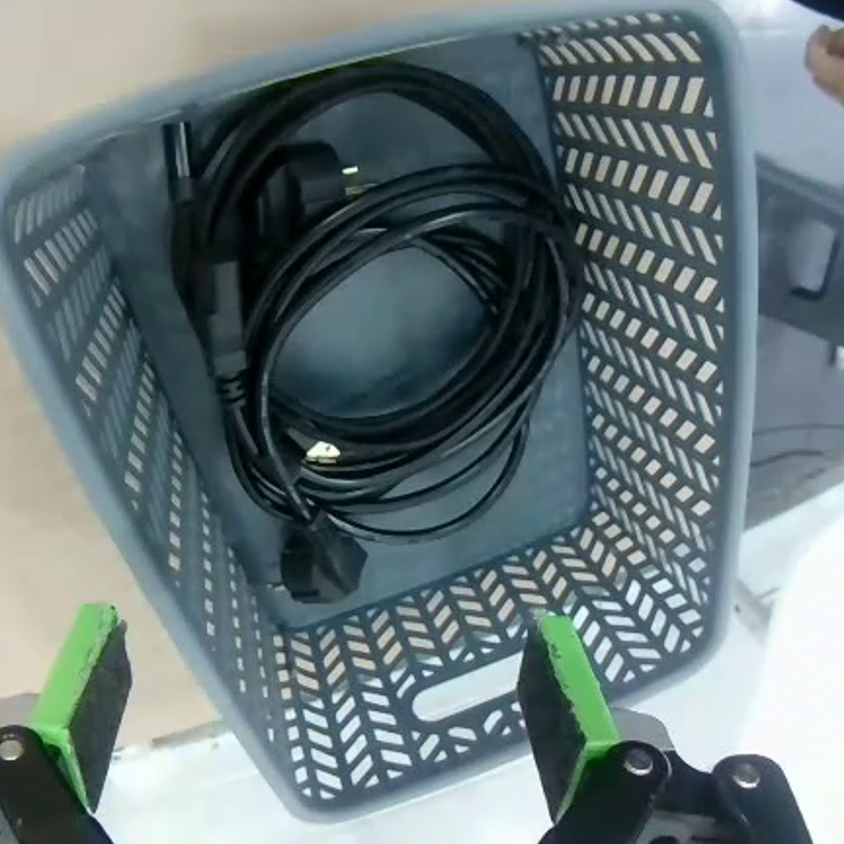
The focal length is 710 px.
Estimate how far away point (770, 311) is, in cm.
133.8
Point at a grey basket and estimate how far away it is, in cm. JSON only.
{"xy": [635, 83], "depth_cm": 22.6}
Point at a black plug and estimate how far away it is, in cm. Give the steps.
Pixel: (323, 561)
Opposite edges: (282, 557), (366, 557)
Size in the image = 366 − 282 = 84 px
Physical size ≈ 4.1 cm
Distance from the camera = focal length × physical size ÷ size in the image = 710 × 4.1 ÷ 84 = 34.7 cm
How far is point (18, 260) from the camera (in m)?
0.16
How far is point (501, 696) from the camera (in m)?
0.33
